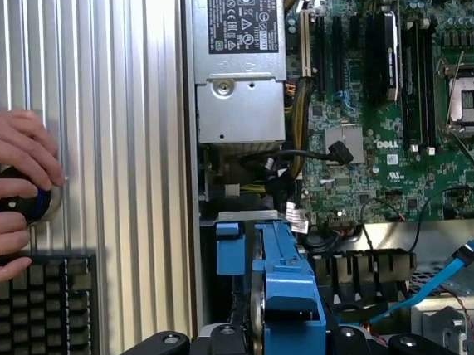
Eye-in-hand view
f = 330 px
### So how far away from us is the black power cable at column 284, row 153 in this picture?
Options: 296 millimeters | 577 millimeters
296 millimeters

